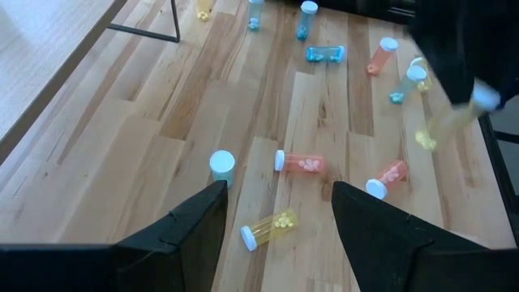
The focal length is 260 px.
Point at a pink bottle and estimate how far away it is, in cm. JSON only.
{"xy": [289, 161], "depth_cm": 34.7}
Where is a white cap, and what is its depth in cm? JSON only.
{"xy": [375, 187], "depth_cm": 33.4}
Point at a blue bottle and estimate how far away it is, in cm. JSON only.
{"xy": [319, 53], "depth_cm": 45.5}
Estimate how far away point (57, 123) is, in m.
0.344
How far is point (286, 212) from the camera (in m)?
0.321
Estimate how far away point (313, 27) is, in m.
0.506
